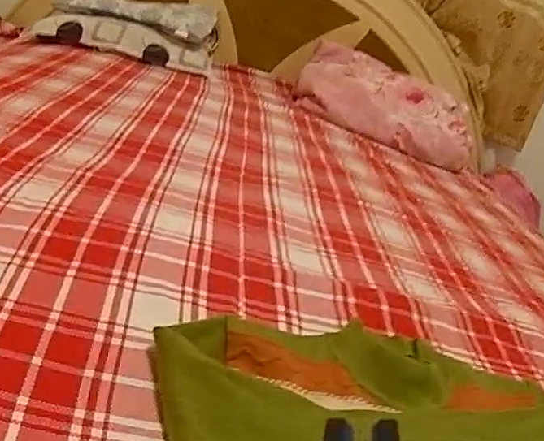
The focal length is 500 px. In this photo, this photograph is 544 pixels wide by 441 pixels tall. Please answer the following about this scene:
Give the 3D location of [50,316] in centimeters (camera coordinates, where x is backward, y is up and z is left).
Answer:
(-36.9, -6.9, 18.0)

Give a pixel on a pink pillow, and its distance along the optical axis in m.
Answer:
(393, 111), 1.417 m

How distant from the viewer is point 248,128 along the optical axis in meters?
1.06

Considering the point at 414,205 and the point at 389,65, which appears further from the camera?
the point at 389,65

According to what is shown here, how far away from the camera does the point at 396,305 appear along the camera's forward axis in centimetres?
55.2

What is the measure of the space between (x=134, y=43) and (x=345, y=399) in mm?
1270

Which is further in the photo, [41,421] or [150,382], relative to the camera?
[150,382]

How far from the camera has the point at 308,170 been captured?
3.030 ft

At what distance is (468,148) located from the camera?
1457mm

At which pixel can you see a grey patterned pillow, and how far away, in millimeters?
[132, 26], 1368 millimeters

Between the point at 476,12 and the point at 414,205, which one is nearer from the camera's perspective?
the point at 414,205

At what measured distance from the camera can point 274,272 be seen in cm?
53.6

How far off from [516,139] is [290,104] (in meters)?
1.06

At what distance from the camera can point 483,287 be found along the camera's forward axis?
2.315 ft

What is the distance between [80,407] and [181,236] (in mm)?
261

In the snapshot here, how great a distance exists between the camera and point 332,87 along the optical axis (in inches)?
57.24

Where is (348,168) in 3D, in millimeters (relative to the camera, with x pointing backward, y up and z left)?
(-1021, 109, -155)

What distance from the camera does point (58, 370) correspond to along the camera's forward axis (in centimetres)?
32.3

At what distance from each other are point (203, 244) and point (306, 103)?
0.97 meters
